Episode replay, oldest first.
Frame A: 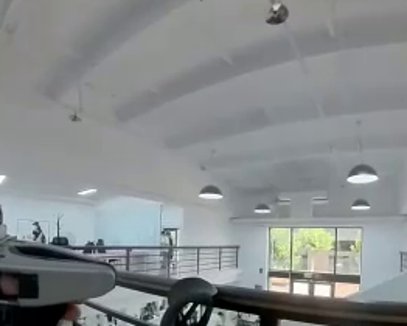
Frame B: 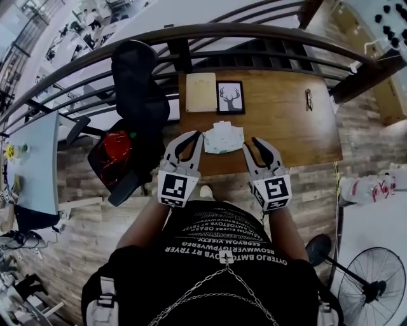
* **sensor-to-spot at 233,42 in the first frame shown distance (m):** 3.0
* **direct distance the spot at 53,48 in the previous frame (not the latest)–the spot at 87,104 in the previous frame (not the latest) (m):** 1.3
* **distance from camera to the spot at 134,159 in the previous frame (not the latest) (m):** 5.2
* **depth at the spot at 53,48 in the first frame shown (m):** 3.0
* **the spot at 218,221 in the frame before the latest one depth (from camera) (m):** 5.9
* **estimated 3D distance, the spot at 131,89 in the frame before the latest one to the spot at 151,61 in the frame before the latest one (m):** 0.7
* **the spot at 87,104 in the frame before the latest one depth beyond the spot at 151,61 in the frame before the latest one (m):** 0.8
